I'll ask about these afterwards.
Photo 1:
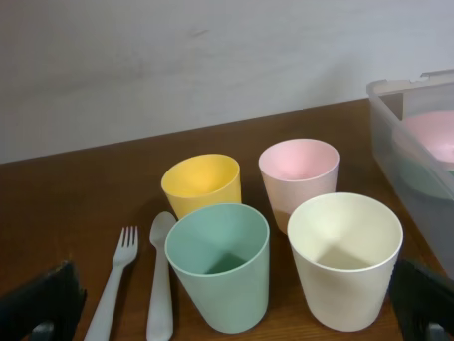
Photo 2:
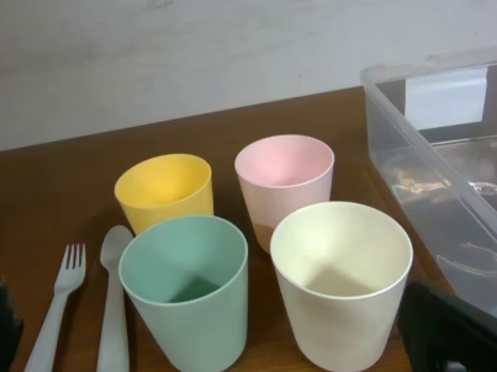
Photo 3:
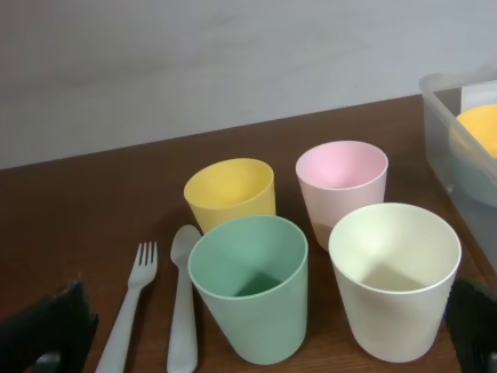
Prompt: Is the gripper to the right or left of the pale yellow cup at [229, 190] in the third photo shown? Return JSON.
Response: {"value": "right"}

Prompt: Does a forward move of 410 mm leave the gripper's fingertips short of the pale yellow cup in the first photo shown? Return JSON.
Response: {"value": false}

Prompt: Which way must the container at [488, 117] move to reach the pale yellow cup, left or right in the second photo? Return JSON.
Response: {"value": "left"}

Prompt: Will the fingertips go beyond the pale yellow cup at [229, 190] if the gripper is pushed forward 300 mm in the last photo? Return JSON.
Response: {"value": true}

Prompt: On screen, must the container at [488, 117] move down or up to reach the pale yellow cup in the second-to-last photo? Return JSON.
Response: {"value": "down"}

